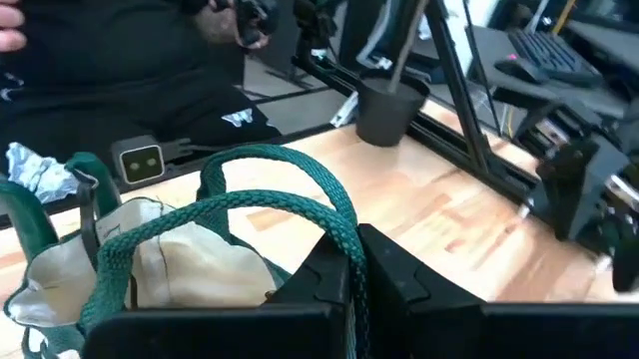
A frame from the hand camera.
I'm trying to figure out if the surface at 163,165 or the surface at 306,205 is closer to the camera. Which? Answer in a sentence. Of the surface at 163,165 and the surface at 306,205, the camera is closer to the surface at 306,205.
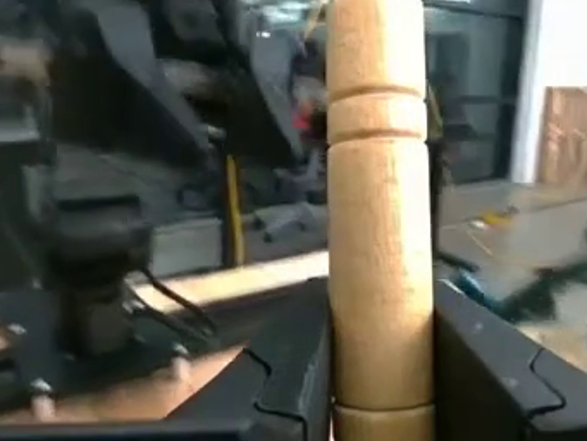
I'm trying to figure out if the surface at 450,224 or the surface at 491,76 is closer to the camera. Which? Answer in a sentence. Of the surface at 450,224 and the surface at 491,76, the camera is closer to the surface at 450,224.
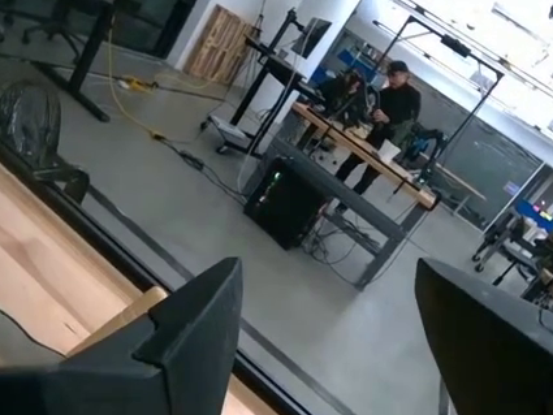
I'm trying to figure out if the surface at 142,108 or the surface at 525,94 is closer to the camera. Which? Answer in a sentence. Of the surface at 142,108 and the surface at 525,94, the camera is closer to the surface at 142,108.
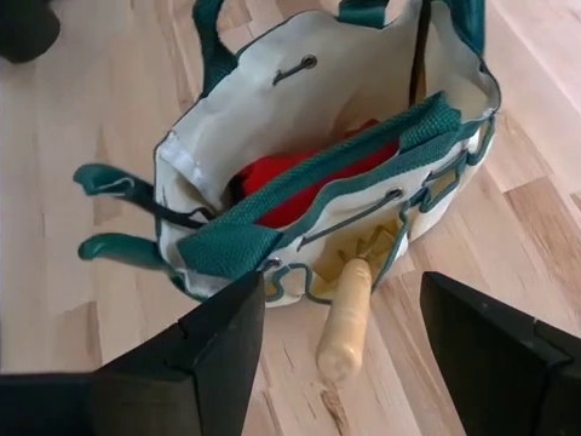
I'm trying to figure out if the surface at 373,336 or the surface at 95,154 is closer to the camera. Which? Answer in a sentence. Of the surface at 373,336 and the surface at 95,154, the camera is closer to the surface at 373,336.
